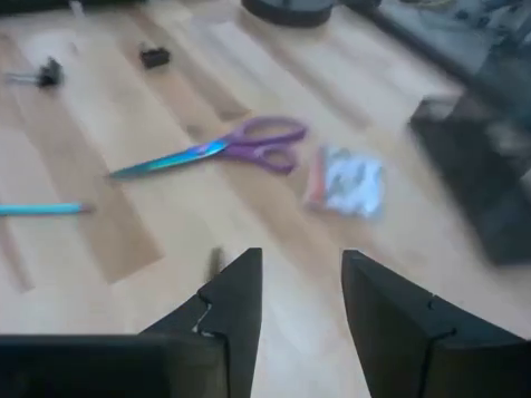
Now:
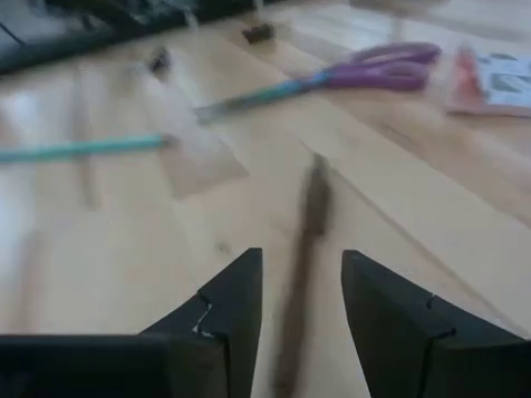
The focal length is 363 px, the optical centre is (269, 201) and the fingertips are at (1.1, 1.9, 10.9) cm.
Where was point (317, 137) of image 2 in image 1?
[214, 218]
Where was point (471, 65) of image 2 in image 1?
[323, 166]
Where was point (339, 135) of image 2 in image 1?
[230, 218]
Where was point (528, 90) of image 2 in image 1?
[354, 193]
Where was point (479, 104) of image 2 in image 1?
[323, 206]
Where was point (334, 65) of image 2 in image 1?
[227, 134]
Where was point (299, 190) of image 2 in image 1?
[205, 273]
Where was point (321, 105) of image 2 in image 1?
[216, 179]
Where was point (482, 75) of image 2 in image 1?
[329, 176]
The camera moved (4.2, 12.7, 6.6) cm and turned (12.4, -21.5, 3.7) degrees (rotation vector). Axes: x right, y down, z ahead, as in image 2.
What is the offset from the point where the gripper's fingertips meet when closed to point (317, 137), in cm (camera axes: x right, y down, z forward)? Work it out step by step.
Same point in image 1: (214, 218)
Lens distortion: small
With the camera's turn undone = (214, 218) rotated by (-12.4, 21.5, -3.7) degrees = (357, 300)
Shift in y = 300 - 137 = 163 px
Pixels from centre = 300 - 201 = 99 px
Depth = (focal length * move down - pixels from centre * move ahead) / shift = (363 * 12.7 - 99 * 6.6) / 163 = (4610.1 - 653.4) / 163 = 3956.7 / 163 = 24.3 cm
Right of the camera = (x - centre x) * depth / focal length = (317 - 269) * 24.3 / 363 = 3.2 cm
Down from the camera = (y - centre y) * depth / focal length = (137 - 201) * 24.3 / 363 = -4.3 cm
Offset = (right, down, depth) - fingertips = (3.2, -4.3, 24.3) - (1.1, 1.9, 10.9) = (2.1, -6.2, 13.4) cm
Between the fingers? no
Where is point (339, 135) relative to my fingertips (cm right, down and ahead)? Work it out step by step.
Same point in image 1: (230, 218)
Lens distortion: small
With the camera's turn undone = (230, 218) rotated by (-12.4, 21.5, -3.7) degrees = (374, 300)
Shift in y = 300 - 135 = 165 px
Pixels from centre = 300 - 201 = 99 px
Depth = (focal length * move down - pixels from centre * move ahead) / shift = (363 * 12.7 - 99 * 6.6) / 165 = (4610.1 - 653.4) / 165 = 3956.7 / 165 = 24.0 cm
Right of the camera = (x - centre x) * depth / focal length = (339 - 269) * 24.0 / 363 = 4.6 cm
Down from the camera = (y - centre y) * depth / focal length = (135 - 201) * 24.0 / 363 = -4.4 cm
Offset = (right, down, depth) - fingertips = (4.6, -4.4, 24.0) - (1.1, 1.9, 10.9) = (3.5, -6.3, 13.1) cm
Between the fingers? no
